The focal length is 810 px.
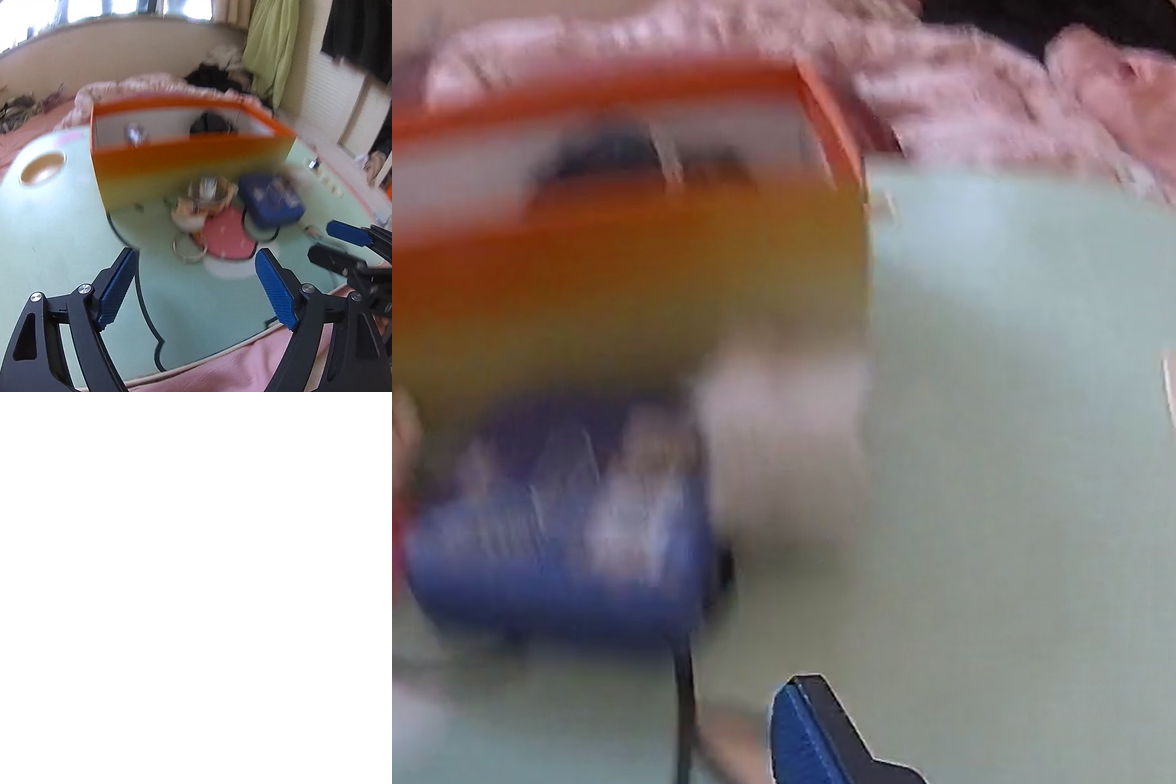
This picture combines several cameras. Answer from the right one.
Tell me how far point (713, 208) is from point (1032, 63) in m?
0.548

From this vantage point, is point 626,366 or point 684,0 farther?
point 684,0

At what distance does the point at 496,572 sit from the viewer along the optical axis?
151mm

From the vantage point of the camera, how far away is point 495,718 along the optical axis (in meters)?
0.146

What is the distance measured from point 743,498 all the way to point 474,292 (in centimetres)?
8.4

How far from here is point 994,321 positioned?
25.8 centimetres

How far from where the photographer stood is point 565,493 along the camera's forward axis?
0.551 ft

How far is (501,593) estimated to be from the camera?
0.488ft

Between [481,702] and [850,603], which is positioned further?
[850,603]

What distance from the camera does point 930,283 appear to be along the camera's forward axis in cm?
27.7

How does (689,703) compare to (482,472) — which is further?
(482,472)

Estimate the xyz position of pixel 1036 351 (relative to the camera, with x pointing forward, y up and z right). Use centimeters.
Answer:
(24.5, 1.4, 8.0)

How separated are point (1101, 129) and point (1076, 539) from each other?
0.486m

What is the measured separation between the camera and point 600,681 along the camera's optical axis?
154mm

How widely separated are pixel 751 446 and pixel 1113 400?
0.127 m

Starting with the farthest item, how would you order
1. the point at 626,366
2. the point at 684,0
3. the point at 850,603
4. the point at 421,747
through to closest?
the point at 684,0
the point at 626,366
the point at 850,603
the point at 421,747

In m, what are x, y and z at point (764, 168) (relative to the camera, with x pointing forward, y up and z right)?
(0.294, 0.083, -0.005)

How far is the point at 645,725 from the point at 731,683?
1.9 centimetres

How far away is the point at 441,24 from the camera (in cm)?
126.6

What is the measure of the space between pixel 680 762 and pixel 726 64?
235 millimetres

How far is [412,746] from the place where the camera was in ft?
0.456

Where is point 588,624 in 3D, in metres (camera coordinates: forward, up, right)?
(0.149, -0.045, -0.037)

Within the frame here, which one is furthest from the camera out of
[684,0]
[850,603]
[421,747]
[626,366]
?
[684,0]
